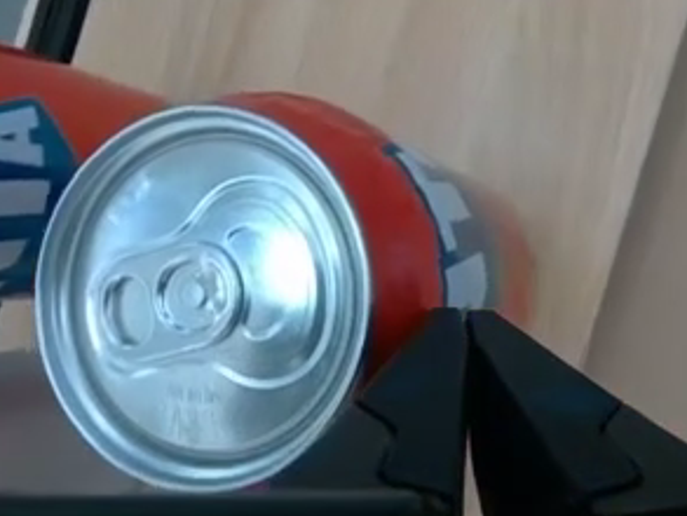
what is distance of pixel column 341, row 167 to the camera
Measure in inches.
4.3

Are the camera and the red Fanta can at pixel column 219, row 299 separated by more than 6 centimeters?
yes

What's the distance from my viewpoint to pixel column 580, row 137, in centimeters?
19.7

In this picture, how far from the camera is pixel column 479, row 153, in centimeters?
20.6

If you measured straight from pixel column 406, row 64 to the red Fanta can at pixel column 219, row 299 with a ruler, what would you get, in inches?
5.0

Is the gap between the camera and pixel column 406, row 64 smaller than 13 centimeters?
no

